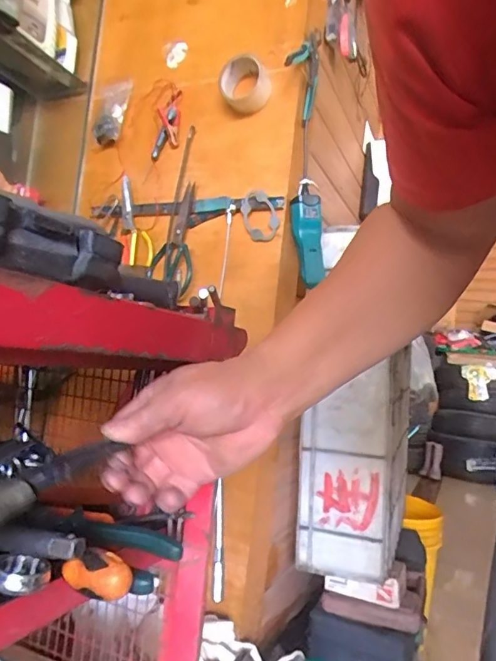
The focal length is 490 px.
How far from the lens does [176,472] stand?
36.2 cm

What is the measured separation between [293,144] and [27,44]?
530 mm

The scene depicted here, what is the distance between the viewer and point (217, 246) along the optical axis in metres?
0.95

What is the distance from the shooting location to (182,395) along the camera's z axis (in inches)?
12.71

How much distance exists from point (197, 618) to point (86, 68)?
3.612 feet

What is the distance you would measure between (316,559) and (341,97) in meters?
1.02

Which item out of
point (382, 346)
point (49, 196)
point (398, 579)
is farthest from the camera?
point (49, 196)

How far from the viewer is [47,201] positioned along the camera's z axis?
1.10 meters

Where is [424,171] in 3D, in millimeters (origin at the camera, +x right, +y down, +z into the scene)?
(115, -103, 317)

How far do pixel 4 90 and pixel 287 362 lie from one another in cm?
83.3

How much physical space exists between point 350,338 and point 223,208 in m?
0.60

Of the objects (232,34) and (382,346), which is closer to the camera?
(382,346)

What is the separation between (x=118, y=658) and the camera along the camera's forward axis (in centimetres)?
54.8

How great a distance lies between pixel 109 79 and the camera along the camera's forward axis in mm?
1060

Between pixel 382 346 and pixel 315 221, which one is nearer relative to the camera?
pixel 382 346

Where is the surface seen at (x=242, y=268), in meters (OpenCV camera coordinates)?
(-0.011, -0.112, 0.894)

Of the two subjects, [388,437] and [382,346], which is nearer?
[382,346]

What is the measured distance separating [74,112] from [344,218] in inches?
28.29

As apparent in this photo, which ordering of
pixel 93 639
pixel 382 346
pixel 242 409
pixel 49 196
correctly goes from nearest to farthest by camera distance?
pixel 242 409
pixel 382 346
pixel 93 639
pixel 49 196

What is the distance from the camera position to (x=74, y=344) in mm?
308

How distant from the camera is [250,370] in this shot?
1.133 feet

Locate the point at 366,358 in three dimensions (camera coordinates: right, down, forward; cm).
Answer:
(9.1, 2.1, 37.7)

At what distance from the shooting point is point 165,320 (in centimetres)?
40.1
